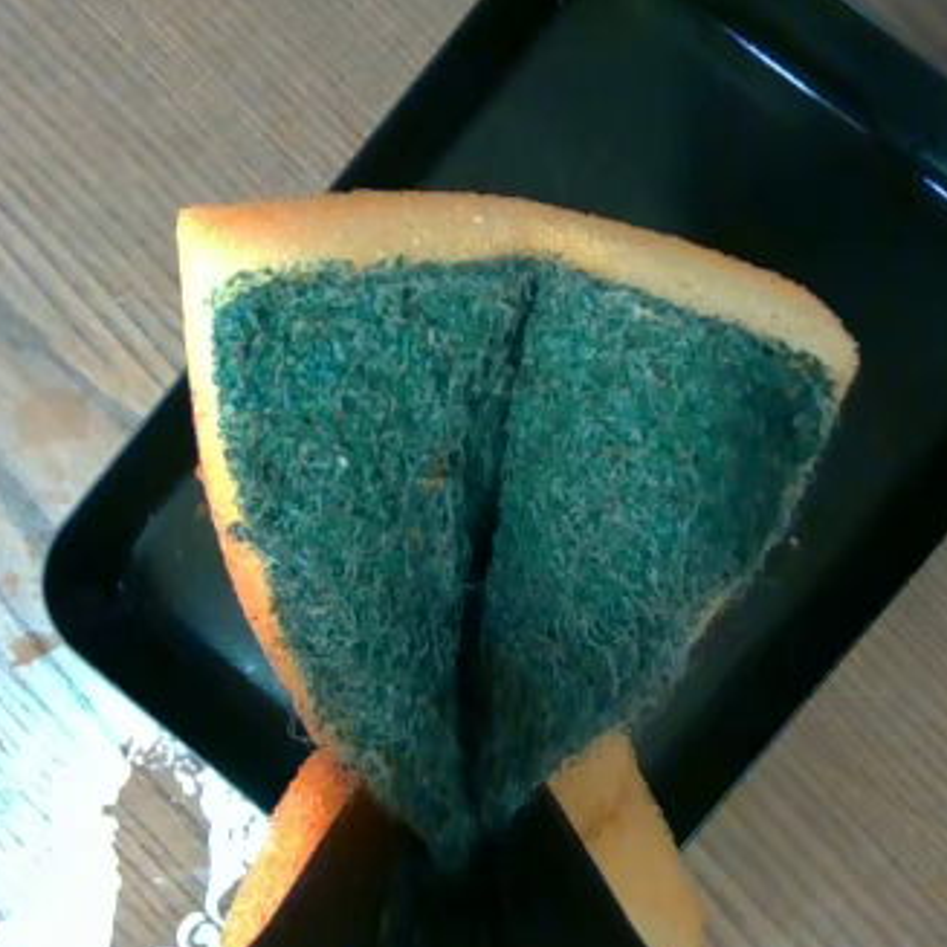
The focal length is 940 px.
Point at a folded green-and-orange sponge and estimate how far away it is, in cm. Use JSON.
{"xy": [505, 499], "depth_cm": 7.5}
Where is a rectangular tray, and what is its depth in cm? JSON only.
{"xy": [910, 267], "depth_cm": 28.1}
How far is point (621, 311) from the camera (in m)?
0.071
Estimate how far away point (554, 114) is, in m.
0.291
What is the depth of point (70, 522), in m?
0.266
